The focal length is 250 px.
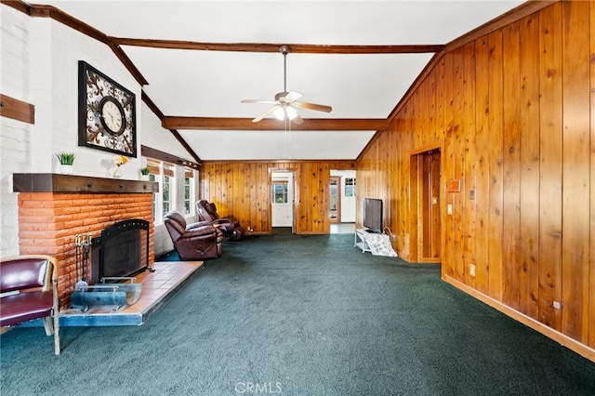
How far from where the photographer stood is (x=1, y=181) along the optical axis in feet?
7.52

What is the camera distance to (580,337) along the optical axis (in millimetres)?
2047

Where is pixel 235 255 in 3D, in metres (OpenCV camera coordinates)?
(-1.33, 1.23, 5.28)

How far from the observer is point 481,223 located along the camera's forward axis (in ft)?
10.1

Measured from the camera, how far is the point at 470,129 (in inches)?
126

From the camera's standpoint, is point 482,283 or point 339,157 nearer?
point 482,283

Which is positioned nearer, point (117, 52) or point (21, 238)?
point (21, 238)

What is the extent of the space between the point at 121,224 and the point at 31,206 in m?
0.88

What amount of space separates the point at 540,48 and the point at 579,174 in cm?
126

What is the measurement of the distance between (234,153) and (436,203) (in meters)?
5.48

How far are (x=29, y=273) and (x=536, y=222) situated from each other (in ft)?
15.4

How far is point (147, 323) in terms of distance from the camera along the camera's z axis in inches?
99.4

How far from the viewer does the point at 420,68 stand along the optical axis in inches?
157

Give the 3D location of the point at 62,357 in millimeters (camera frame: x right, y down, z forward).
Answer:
(-1937, 1316, 2023)

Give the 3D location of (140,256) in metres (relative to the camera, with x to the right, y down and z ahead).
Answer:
(-2.37, 0.88, 3.71)

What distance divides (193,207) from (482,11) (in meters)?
7.47

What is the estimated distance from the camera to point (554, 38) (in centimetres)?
223

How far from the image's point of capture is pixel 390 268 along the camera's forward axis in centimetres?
433

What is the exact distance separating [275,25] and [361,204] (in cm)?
553

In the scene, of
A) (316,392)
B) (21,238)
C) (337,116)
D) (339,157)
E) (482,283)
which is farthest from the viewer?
(339,157)

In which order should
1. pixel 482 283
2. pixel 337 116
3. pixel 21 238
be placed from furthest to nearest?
pixel 337 116
pixel 482 283
pixel 21 238

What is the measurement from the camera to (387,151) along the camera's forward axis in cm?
572

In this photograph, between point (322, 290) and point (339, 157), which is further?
point (339, 157)
